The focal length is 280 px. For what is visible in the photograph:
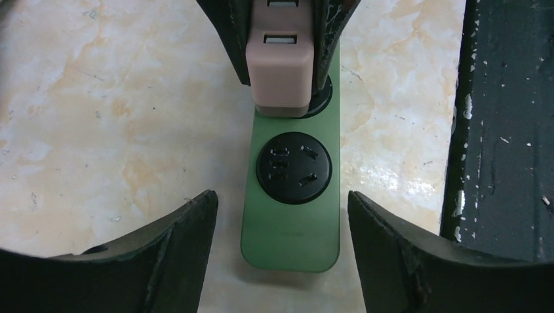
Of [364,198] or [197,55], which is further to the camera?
[197,55]

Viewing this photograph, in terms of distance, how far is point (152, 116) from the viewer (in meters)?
0.183

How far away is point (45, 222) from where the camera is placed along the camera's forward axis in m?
0.163

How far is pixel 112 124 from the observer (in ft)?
0.597

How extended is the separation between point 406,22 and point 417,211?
0.445ft

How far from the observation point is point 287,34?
10.7 centimetres

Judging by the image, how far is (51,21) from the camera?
21.1 cm

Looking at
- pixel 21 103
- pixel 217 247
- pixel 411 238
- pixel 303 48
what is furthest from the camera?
pixel 21 103

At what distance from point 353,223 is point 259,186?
1.83 inches

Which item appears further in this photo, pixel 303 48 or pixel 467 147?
pixel 467 147

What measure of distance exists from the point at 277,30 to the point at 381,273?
0.094m

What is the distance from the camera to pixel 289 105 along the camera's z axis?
5.07 inches

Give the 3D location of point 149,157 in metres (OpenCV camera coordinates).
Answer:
(-0.078, 0.001, 0.174)

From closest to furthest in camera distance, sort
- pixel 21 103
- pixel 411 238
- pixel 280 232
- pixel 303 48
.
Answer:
pixel 411 238, pixel 303 48, pixel 280 232, pixel 21 103

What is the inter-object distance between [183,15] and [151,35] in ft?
0.090

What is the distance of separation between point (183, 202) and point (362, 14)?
7.10 inches

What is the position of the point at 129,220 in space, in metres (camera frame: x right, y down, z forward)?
(-0.084, 0.036, 0.162)

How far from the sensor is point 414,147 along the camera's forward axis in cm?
17.1

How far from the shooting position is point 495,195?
159 mm

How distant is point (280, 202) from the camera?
0.434ft

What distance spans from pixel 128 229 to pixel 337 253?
117 mm

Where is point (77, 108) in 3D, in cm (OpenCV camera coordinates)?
(-13.1, -3.2, 18.6)

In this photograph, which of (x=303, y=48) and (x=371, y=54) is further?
(x=371, y=54)
